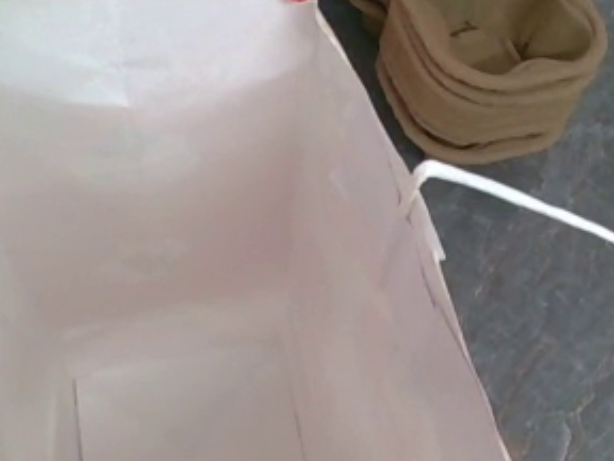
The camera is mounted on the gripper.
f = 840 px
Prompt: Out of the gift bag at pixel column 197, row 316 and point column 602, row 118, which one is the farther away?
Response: Point column 602, row 118

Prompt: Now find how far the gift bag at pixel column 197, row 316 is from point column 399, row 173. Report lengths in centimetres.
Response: Around 22.8 centimetres

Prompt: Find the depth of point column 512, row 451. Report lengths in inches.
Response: Around 17.3 inches

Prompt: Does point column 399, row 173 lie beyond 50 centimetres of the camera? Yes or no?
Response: No

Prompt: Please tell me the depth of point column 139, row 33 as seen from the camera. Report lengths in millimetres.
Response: Around 234 millimetres

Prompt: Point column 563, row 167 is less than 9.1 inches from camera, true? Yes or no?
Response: No

